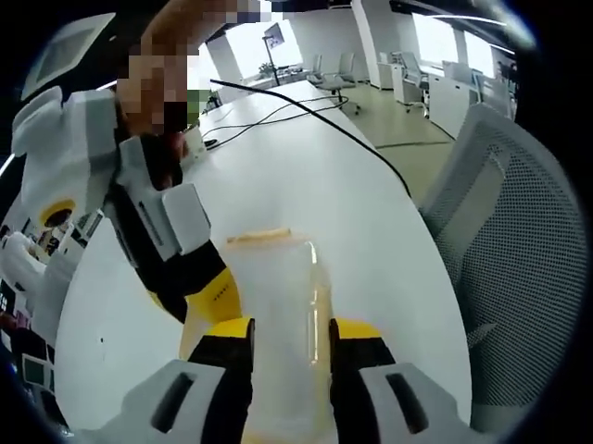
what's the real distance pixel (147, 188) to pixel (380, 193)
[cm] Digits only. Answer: 28.7
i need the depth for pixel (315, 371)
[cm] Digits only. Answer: 14.9
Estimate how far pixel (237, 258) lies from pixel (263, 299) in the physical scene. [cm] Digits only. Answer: 7.6
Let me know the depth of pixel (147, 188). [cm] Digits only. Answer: 7.3
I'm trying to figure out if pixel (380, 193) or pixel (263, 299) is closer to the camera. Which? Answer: pixel (263, 299)
